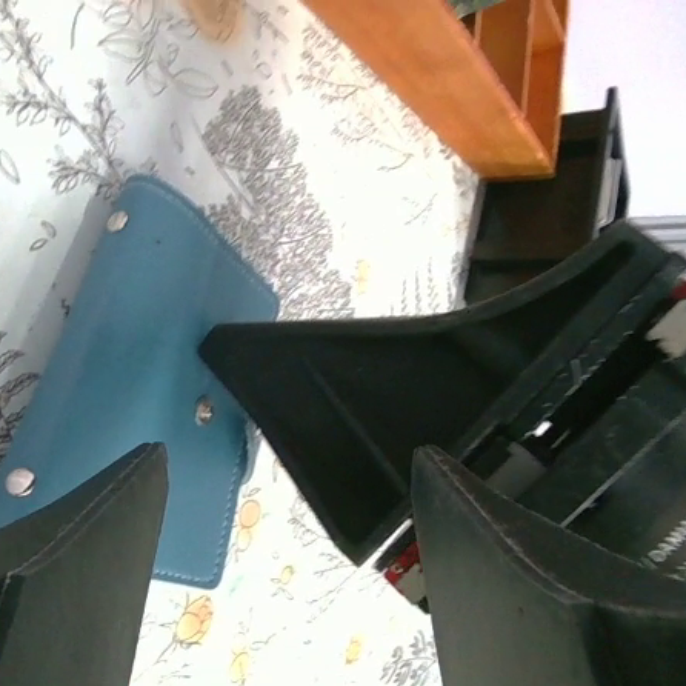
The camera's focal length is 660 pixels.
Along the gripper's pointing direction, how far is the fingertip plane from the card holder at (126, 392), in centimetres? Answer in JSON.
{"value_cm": 2.8}

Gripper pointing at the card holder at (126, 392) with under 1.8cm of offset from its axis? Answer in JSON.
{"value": false}

